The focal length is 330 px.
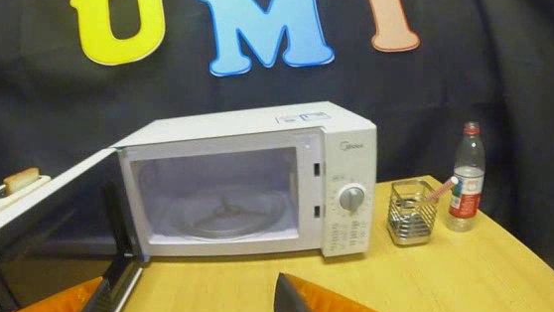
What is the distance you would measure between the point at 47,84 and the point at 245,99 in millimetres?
610

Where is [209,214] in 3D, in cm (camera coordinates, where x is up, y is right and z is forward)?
(-12.8, -12.5, 60.5)

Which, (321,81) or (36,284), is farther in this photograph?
(321,81)

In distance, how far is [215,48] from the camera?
826 millimetres

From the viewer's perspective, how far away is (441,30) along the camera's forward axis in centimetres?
82.5

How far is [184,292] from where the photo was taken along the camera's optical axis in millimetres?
437

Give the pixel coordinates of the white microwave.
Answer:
[249,182]

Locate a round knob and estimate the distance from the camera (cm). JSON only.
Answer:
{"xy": [352, 197], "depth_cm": 46.2}

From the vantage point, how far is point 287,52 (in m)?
0.841

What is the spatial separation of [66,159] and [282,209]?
69.8cm

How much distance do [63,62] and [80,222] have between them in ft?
2.432

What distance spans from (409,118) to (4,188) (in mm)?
1039

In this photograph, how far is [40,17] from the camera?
0.732m

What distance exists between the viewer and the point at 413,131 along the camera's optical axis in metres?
0.880

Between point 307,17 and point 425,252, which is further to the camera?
point 307,17

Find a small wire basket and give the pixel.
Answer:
(411,215)

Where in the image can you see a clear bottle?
[468,176]

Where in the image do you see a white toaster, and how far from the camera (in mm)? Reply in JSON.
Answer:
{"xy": [7, 194], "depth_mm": 487}

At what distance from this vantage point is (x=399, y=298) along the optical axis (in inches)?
15.25

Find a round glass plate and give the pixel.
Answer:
[225,215]

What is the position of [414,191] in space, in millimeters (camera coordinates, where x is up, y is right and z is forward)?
(-74, 267, 581)

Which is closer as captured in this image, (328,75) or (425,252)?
(425,252)

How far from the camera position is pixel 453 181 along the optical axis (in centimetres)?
49.0
